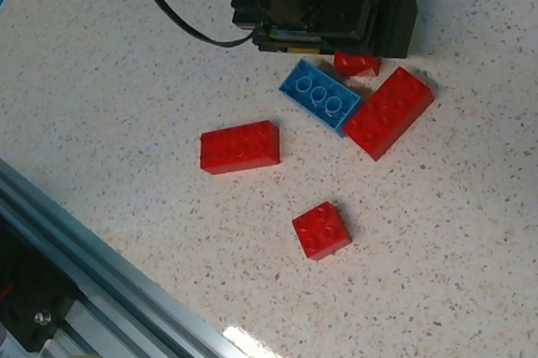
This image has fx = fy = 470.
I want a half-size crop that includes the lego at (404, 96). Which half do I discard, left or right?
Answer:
Left.
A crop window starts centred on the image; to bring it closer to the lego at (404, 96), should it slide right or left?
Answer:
Right.
